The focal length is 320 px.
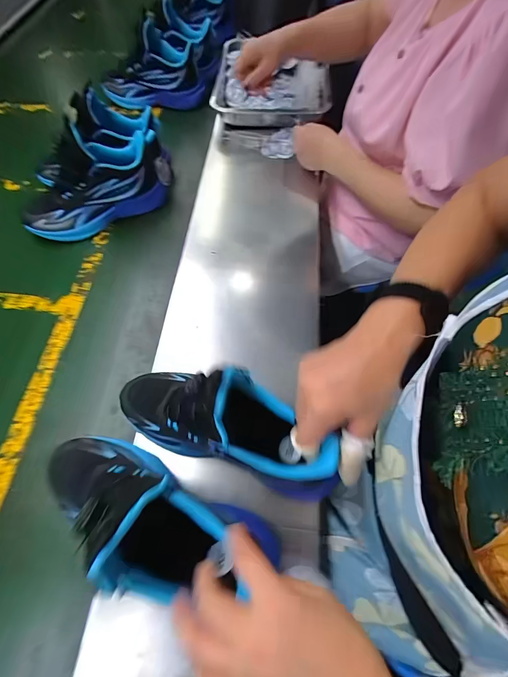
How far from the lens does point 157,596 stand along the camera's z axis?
0.839 ft

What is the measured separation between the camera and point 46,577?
0.36 m

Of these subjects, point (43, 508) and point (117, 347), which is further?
point (117, 347)

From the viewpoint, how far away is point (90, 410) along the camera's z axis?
45.0 cm

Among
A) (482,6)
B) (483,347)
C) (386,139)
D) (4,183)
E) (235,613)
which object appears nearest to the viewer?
(483,347)

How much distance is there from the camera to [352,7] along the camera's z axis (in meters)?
0.60

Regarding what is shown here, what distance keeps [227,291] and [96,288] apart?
238 millimetres

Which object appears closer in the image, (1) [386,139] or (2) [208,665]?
(2) [208,665]

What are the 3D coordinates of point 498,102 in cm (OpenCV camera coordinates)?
(28.6, -27.7, 37.7)

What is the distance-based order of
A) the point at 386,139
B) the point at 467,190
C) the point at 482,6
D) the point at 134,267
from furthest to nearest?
the point at 134,267 > the point at 386,139 > the point at 482,6 > the point at 467,190

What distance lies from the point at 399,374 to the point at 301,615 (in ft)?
0.58

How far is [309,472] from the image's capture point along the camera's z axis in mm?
290

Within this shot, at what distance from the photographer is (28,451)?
0.43 metres

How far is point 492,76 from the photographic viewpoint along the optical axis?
0.36 meters

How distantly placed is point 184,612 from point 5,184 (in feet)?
2.71

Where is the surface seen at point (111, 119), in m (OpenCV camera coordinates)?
(-0.255, -0.391, 0.575)

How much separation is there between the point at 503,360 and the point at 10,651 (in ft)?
1.71

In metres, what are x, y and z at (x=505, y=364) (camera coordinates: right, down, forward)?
(0.134, 0.014, 0.171)

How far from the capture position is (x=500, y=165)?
0.29m

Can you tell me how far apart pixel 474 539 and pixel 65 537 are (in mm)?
409

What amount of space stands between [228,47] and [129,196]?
489 mm

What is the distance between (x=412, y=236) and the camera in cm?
58.2

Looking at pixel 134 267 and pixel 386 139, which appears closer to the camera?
pixel 386 139
